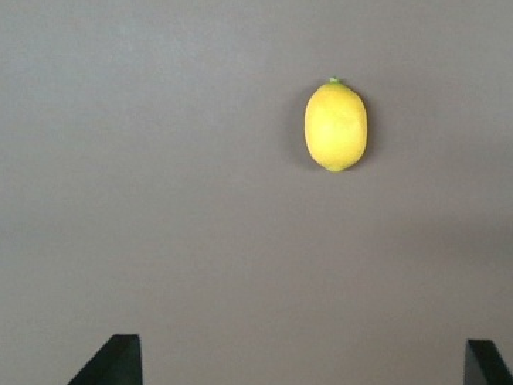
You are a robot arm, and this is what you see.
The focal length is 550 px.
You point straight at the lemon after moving 7 millimetres to the right and 76 millimetres up.
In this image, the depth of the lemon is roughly 527 millimetres.
